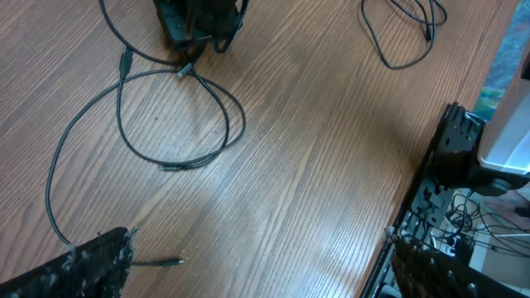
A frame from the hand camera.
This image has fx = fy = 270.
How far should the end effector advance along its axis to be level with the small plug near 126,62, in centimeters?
Roughly 35.0 cm
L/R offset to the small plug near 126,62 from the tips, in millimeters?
211 mm to the left
